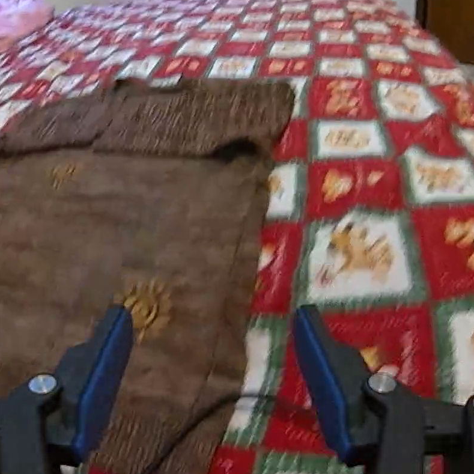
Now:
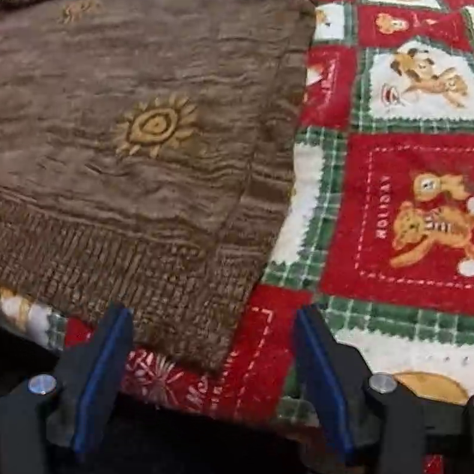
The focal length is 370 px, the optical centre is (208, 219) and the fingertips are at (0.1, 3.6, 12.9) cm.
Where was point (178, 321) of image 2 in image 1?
[168, 472]
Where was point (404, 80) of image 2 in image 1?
[339, 259]
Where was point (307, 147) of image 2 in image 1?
[257, 333]
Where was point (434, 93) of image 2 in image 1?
[363, 268]
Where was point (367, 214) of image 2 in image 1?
[299, 389]
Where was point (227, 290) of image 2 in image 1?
[199, 450]
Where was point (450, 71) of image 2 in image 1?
[381, 240]
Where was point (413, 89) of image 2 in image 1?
[345, 267]
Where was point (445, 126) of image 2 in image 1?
[367, 304]
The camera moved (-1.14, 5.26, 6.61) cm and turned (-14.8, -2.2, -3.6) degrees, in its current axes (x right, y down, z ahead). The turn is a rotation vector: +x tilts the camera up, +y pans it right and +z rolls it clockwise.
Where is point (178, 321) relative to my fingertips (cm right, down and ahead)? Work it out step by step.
Same point in image 1: (168, 472)
Lens distortion: too large to triangulate
Depth by eye ~ 14.4 cm
Right of the camera = (x - centre x) * depth / focal length = (178 - 208) * 14.4 / 370 = -1.2 cm
Down from the camera = (y - centre y) * depth / focal length = (321 - 219) * 14.4 / 370 = 4.0 cm
From the fingertips = (right, down, depth) - fingertips = (-1.2, 4.0, 14.4) - (0.1, 3.6, 12.9) = (-1.3, 0.4, 1.5) cm
Between the fingers? maybe
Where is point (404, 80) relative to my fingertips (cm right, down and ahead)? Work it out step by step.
Same point in image 1: (339, 259)
Lens distortion: too large to triangulate
Depth by eye ~ 18.8 cm
Right of the camera ~ 11.8 cm
Down from the camera ~ -8.4 cm
From the fingertips = (right, down, depth) - fingertips = (11.8, -8.4, 18.8) - (0.1, 3.6, 12.9) = (11.7, -12.0, 5.9) cm
Between the fingers? no
